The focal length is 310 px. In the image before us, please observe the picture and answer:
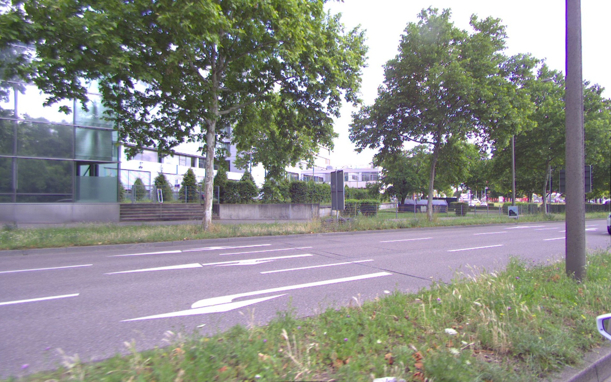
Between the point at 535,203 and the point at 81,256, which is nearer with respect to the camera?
the point at 81,256

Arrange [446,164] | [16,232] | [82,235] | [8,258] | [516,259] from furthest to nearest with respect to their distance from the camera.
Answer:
[446,164], [16,232], [82,235], [8,258], [516,259]

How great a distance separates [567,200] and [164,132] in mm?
58900

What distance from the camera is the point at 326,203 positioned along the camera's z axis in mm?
27462

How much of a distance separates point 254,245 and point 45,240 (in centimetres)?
625

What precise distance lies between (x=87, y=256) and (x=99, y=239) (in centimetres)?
202

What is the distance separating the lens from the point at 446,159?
24913 millimetres

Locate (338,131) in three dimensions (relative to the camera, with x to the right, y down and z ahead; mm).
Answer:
(1554, -3029, 15987)

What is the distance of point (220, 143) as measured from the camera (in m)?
18.0

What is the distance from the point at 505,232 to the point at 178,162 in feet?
139

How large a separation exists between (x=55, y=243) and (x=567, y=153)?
34.7m

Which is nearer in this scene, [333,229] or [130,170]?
[333,229]

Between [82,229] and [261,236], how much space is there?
23.8 ft

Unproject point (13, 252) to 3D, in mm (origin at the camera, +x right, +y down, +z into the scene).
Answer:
(-8388, 1612, 8937)

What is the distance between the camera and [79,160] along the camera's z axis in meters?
18.7

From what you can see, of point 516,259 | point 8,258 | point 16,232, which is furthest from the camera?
point 16,232

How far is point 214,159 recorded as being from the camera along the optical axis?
64479 millimetres

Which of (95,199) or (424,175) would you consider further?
(424,175)

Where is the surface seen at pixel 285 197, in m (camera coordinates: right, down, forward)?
(-1.86, 0.34, 25.92)

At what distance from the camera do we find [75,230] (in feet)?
42.0

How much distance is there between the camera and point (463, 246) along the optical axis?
971 centimetres

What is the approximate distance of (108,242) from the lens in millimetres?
10305

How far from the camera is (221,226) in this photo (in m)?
14.3
